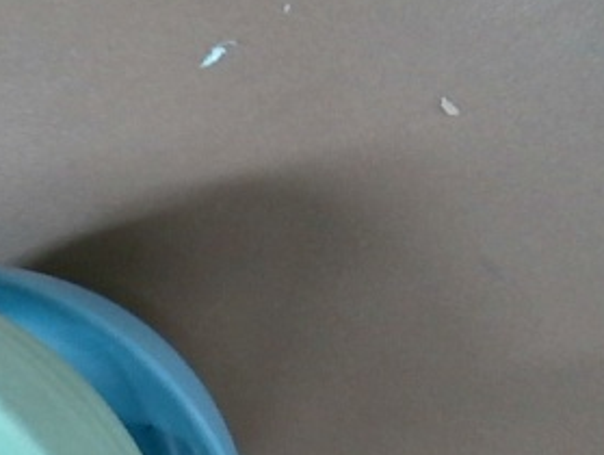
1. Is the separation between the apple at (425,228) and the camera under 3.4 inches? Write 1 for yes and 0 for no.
can't see any apple
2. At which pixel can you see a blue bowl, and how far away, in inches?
(187,434), 7 inches
